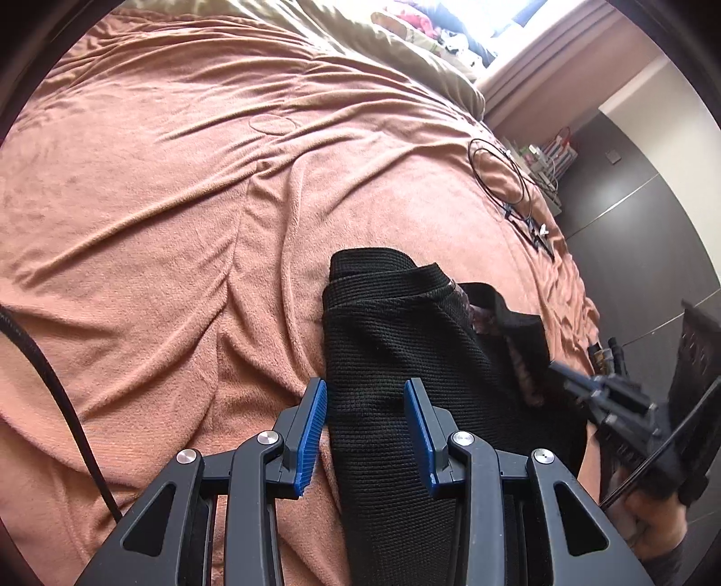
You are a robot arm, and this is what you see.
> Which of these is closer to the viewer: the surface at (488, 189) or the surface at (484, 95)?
The surface at (488, 189)
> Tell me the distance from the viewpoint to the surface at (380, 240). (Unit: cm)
Around 24.4 cm
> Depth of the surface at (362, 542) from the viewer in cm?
Around 9.8 cm
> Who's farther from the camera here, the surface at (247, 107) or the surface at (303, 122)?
The surface at (303, 122)
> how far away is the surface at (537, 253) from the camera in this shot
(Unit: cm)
Around 48.2 cm
